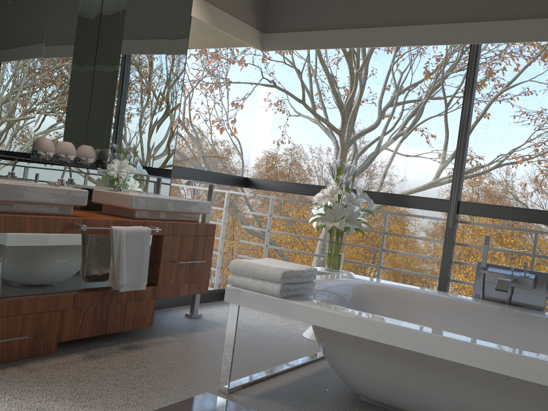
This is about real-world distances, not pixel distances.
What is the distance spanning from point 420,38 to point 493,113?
76.9 inches

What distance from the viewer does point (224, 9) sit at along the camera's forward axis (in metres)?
4.53

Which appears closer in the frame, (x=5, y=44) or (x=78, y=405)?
(x=78, y=405)

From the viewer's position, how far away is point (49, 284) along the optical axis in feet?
9.73

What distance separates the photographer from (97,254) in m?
3.21

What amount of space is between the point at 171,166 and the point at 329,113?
3.34m

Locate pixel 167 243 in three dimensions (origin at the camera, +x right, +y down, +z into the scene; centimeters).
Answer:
(-66, 24, 360)

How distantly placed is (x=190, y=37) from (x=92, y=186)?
22.3ft

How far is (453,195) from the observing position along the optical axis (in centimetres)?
408

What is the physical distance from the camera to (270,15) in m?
5.00

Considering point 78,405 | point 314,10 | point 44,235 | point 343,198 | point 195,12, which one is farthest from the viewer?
point 314,10

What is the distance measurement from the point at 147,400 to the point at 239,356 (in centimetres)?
92

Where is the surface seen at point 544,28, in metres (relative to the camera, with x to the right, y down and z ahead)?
(1.77, -1.16, 3.81)

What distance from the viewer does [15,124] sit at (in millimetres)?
3138

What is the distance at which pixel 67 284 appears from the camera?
120 inches

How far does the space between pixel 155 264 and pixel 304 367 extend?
3.63 feet

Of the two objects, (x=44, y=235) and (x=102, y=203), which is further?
(x=102, y=203)

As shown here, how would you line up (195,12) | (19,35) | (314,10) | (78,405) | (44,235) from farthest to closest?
(314,10)
(195,12)
(19,35)
(44,235)
(78,405)

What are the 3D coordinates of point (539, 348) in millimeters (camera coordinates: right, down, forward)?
(1380, 745, 3017)

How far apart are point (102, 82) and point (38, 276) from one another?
144cm

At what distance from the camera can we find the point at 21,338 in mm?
2744

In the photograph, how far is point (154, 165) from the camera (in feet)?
13.4
